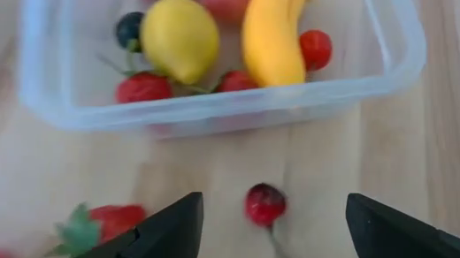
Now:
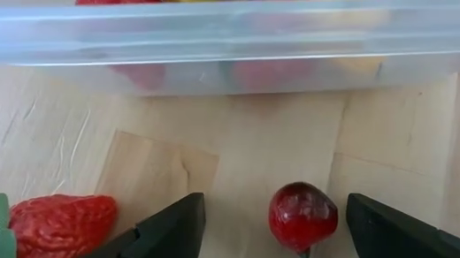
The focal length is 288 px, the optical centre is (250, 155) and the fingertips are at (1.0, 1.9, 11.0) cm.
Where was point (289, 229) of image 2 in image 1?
[257, 214]
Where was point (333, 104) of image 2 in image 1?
[282, 132]
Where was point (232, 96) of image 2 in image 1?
[216, 134]
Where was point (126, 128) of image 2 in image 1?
[148, 160]
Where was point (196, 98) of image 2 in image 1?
[194, 137]
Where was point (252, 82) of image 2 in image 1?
[229, 125]
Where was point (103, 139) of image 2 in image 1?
[133, 169]
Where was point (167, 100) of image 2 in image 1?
[176, 140]
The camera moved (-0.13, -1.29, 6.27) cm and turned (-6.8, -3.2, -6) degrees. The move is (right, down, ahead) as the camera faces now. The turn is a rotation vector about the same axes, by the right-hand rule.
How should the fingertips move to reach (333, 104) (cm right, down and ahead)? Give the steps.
Match in image 1: (282, 132)
Lens distortion: small
Corrected for the turn = (282, 132) rotated by (6.8, 3.2, 6) degrees = (303, 101)
Shift in x = 303 - 333 = -30 px
Pixels from centre = 303 - 250 = 53 px
Depth = (focal length * move right - pixels from centre * move ahead) / shift = (288 * (-0.13) - 53 * 6.27) / (-30) = (-37.44 - 332.31) / (-30) = -369.75 / (-30) = 12.3 cm
Right of the camera = (x - centre x) * depth / focal length = (333 - 250) * 12.3 / 288 = 3.5 cm
Down from the camera = (y - centre y) * depth / focal length = (104 - 155) * 12.3 / 288 = -2.2 cm
Offset = (right, down, depth) - fingertips = (3.5, -2.2, 12.3) - (1.0, 1.9, 11.0) = (2.5, -4.1, 1.3) cm
Between the fingers? no
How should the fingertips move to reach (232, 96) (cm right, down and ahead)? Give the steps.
Match in image 1: (216, 134)
Lens distortion: small
Corrected for the turn = (216, 134) rotated by (6.8, 3.2, 6) degrees = (236, 97)
Shift in x = 236 - 232 = 4 px, too small to triangulate
Depth by eye ~ 12.0 cm
Right of the camera = (x - centre x) * depth / focal length = (232 - 250) * 12.0 / 288 = -0.8 cm
Down from the camera = (y - centre y) * depth / focal length = (96 - 155) * 12.0 / 288 = -2.5 cm
Offset = (right, down, depth) - fingertips = (-0.8, -2.5, 12.0) - (1.0, 1.9, 11.0) = (-1.8, -4.4, 1.0) cm
Between the fingers? no
